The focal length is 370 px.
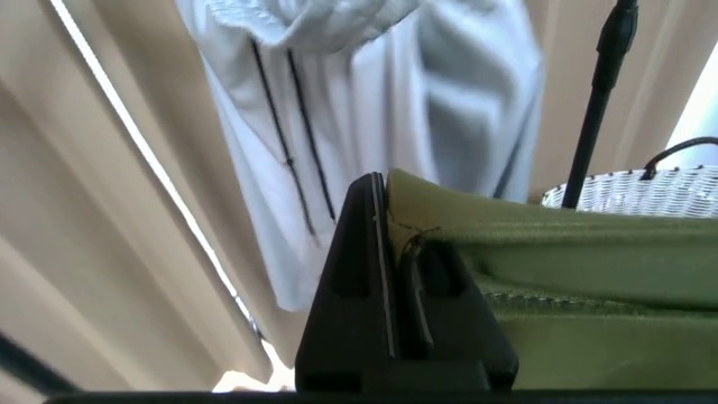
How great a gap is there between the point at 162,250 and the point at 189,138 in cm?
21.6

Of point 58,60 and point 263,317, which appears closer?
point 58,60

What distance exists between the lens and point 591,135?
450mm

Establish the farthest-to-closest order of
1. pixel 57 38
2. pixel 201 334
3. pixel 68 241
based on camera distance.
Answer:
pixel 201 334
pixel 68 241
pixel 57 38

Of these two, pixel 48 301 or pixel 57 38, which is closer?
pixel 57 38

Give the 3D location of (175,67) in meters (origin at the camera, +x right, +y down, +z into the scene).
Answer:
(-0.230, -0.175, 0.470)

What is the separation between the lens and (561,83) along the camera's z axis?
2.456ft

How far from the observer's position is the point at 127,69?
44.5cm

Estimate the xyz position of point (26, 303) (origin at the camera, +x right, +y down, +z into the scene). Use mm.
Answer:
(-504, 157, 560)

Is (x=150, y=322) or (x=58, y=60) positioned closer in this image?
(x=58, y=60)

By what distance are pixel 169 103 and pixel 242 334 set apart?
0.531 metres

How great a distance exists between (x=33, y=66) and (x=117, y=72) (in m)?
0.081

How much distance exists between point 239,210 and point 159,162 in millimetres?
165

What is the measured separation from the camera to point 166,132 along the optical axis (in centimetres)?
51.0

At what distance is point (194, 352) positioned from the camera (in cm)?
81.0

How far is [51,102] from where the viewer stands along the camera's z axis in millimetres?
438

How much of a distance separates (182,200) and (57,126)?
0.600 feet

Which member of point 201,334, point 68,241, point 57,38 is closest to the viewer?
point 57,38

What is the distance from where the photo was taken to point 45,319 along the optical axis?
588 millimetres

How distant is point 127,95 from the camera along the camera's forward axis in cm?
46.2

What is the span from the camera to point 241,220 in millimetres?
667

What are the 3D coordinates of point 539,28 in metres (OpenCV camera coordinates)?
(0.341, -0.318, 0.656)

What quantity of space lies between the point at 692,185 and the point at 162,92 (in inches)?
36.71
